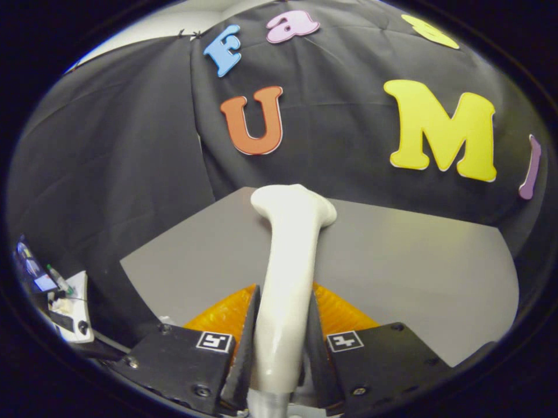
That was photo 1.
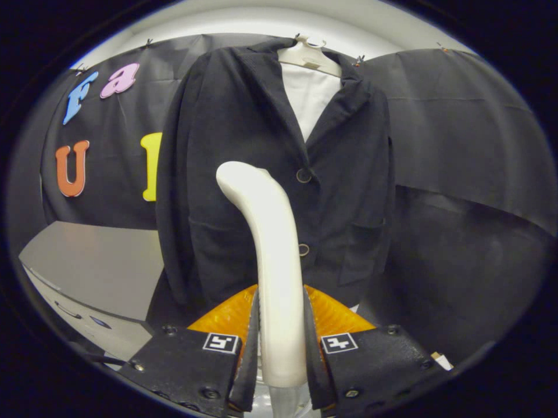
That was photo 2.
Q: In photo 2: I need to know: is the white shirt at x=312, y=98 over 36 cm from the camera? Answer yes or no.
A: No.
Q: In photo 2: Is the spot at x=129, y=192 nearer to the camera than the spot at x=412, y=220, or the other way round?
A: spot at x=412, y=220
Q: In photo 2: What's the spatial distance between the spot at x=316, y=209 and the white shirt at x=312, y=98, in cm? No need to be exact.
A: 20
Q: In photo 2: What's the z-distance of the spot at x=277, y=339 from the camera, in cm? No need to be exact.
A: 8
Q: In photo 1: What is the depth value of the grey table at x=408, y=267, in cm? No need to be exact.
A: 15
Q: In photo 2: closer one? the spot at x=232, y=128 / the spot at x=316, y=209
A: spot at x=232, y=128
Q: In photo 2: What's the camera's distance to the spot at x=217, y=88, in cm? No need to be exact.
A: 20
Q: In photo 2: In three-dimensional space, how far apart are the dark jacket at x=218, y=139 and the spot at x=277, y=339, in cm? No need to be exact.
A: 25
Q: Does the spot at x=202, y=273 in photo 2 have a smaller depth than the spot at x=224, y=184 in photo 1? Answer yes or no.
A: Yes.
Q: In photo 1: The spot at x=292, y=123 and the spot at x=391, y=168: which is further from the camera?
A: spot at x=292, y=123
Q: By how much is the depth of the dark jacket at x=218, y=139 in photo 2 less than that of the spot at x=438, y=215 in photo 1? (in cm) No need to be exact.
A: 21
